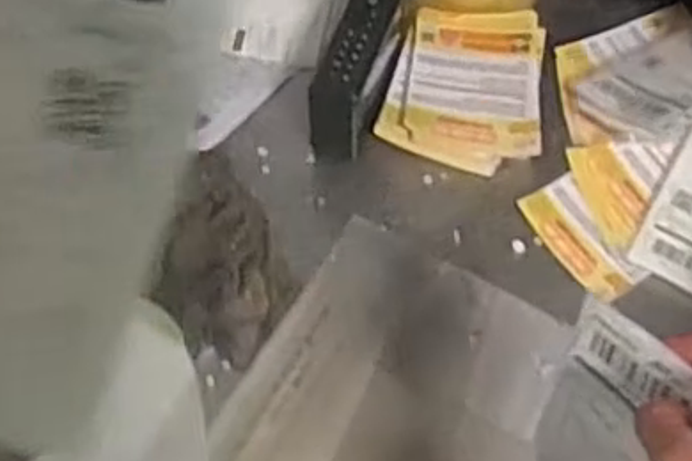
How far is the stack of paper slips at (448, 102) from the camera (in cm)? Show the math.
Edge pixels: (373, 128), (542, 129)
Physical span ≈ 13.9 cm
Span in the image = √((542 - 373)² + (129 - 128)²) = 169 px
Focal length ≈ 1060 px
Depth = focal length · physical span / span in the image = 1060 · 13.9 / 169 = 87.2 cm
